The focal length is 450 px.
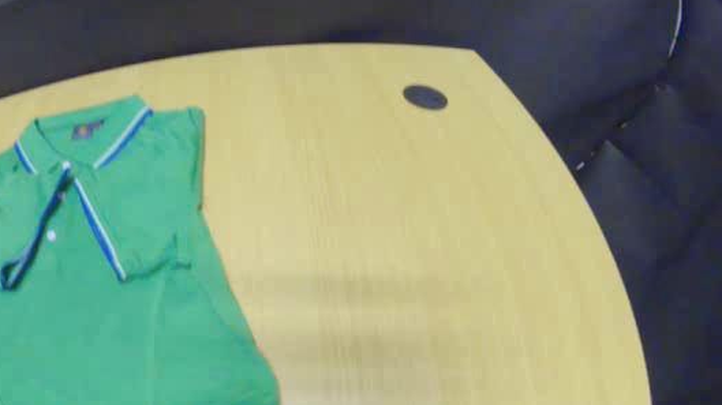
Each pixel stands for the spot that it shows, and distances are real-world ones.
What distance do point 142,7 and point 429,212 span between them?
1.495 feet

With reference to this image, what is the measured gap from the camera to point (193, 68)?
1.827ft

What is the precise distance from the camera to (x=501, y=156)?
1.600ft

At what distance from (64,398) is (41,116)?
0.450 meters

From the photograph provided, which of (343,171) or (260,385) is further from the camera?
(343,171)

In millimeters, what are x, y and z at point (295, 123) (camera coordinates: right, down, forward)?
(-66, -100, 484)

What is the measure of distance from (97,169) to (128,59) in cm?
25.4

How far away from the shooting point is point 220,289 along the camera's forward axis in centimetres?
32.5

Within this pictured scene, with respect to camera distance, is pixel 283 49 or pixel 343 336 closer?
pixel 343 336

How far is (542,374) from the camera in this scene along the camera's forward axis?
0.320m

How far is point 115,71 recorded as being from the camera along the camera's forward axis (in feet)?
1.819

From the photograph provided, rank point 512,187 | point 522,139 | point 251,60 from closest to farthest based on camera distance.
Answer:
point 512,187, point 522,139, point 251,60

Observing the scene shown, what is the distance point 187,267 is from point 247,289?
5.6 cm

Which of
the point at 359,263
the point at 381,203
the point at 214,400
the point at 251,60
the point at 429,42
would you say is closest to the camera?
the point at 214,400

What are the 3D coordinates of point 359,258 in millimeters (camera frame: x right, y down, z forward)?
(-1, 52, 369)

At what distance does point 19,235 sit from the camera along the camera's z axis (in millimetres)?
336

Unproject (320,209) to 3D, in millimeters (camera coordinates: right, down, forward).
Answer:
(-37, 7, 401)

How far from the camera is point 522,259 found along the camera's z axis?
0.393 m

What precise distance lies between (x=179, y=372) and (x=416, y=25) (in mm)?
611

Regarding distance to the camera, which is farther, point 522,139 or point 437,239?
point 522,139

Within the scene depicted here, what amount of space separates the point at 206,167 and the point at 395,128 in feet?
0.695

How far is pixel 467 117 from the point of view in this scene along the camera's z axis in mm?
529

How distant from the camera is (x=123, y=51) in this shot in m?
0.539
